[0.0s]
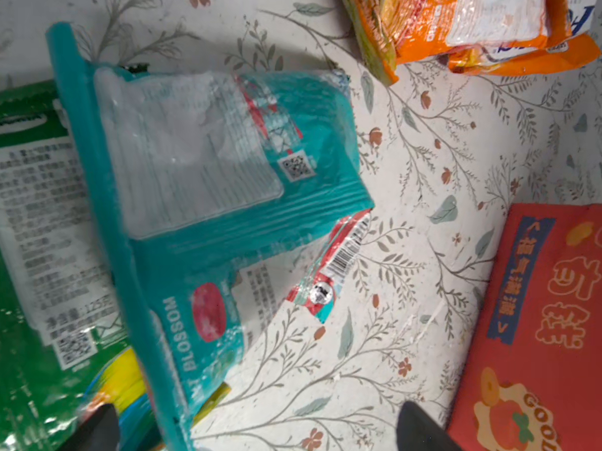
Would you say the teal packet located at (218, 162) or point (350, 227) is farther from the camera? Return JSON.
{"estimate": "point (350, 227)"}

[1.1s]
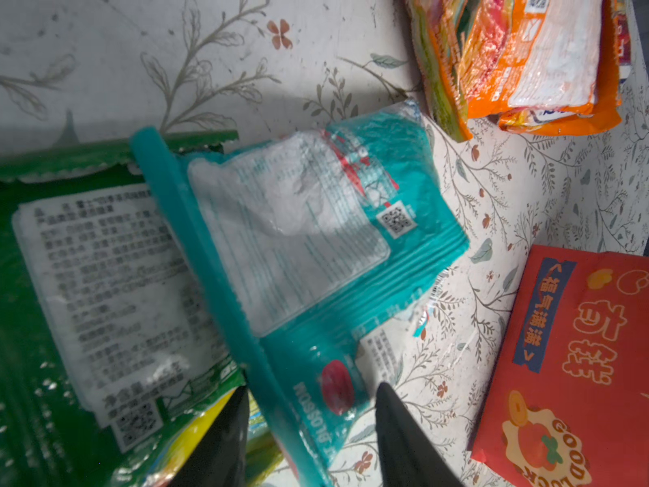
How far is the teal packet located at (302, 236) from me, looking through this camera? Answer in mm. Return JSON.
{"estimate_mm": 91}

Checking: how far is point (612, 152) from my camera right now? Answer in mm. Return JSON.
{"estimate_mm": 388}

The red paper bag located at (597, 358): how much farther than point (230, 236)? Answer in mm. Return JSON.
{"estimate_mm": 131}

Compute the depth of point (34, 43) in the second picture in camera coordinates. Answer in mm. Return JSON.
{"estimate_mm": 80}

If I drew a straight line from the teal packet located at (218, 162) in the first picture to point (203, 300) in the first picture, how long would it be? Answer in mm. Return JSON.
{"estimate_mm": 49}

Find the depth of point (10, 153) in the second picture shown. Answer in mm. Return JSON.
{"estimate_mm": 80}

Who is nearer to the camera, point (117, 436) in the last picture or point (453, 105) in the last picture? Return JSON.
{"estimate": "point (117, 436) in the last picture"}

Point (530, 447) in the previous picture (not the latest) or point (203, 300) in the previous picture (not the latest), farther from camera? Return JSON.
{"estimate": "point (530, 447) in the previous picture (not the latest)"}

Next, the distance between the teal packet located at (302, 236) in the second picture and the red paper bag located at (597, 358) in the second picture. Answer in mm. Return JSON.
{"estimate_mm": 254}

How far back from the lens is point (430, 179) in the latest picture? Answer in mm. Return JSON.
{"estimate_mm": 115}

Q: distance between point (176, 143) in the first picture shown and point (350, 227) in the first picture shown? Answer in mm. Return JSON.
{"estimate_mm": 88}

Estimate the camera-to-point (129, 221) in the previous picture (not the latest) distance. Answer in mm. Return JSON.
{"estimate_mm": 102}

